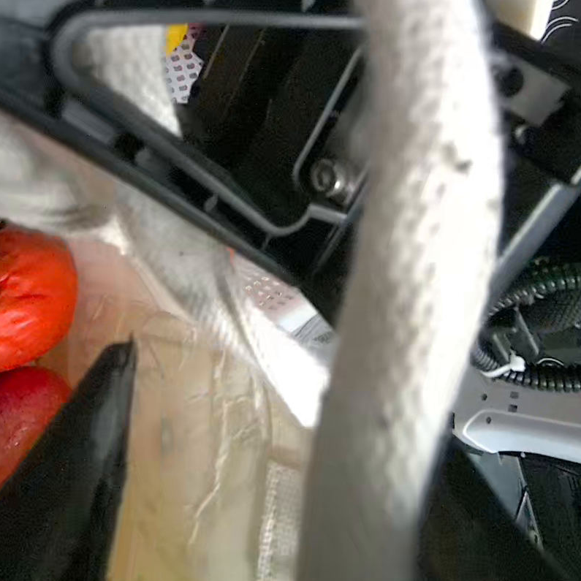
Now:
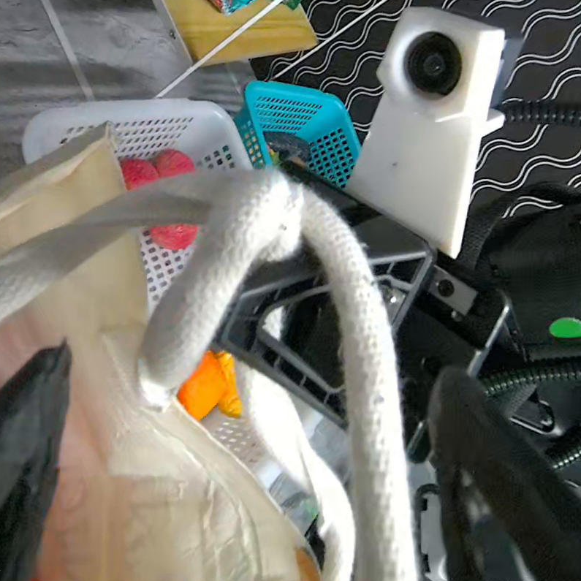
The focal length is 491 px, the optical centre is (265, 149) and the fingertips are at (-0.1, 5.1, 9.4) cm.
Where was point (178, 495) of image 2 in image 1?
[191, 338]
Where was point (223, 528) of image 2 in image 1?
[234, 383]
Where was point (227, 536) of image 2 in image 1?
[238, 392]
